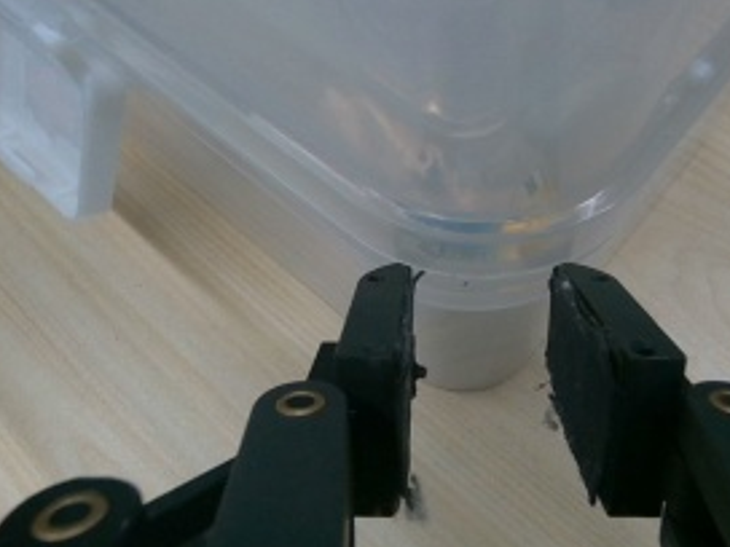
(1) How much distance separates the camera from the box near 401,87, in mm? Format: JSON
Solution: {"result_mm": 257}
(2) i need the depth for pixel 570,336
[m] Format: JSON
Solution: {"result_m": 0.090}
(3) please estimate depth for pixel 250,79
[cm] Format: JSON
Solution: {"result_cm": 27.4}
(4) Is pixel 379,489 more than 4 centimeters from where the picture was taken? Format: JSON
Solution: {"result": true}
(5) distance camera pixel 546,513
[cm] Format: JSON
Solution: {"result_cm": 17.8}
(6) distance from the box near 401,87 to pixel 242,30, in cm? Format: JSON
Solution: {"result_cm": 8.5}
